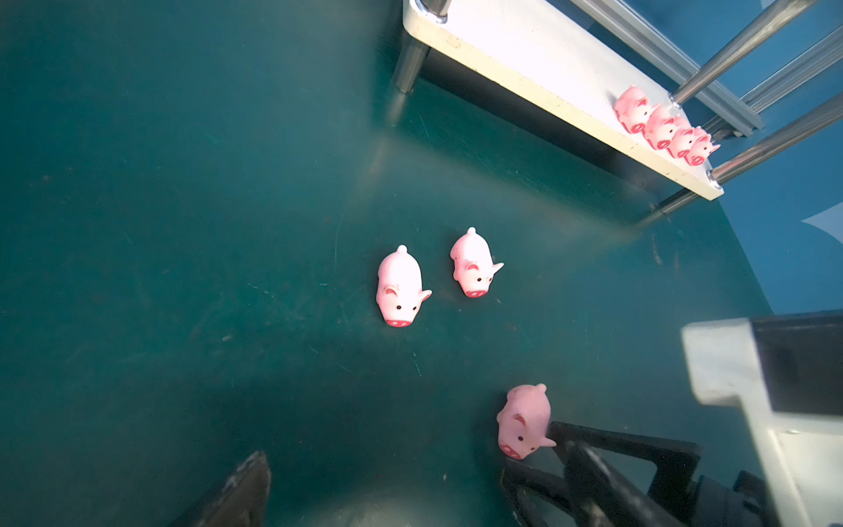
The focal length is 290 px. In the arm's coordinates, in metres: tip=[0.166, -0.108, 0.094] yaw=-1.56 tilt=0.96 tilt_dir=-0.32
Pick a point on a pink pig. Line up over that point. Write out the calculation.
Pink pig: pixel (525, 414)
Spot straight below the gripper: (345, 448)
Error right in the image ≈ 0.113 m
Error up in the image ≈ 0.018 m
Image right, in the arm's axes = (cos(yaw), sin(yaw)) = (cos(-1.56), sin(-1.56)) = (0.011, -1.000)
Image up, in the arm's axes = (-sin(yaw), cos(yaw)) = (1.000, 0.011)
Move = error right × image right + error up × image up = 0.113 × (0.011, -1.000) + 0.018 × (1.000, 0.011) = (0.019, -0.113) m
Goal = tip + move = (0.166, -0.108) + (0.019, -0.113) = (0.185, -0.221) m
Length of the move = √(0.019² + (-0.113)²) = 0.115 m
Lined up to begin with (within 0.02 m)? 0.115 ≥ 0.02, so no
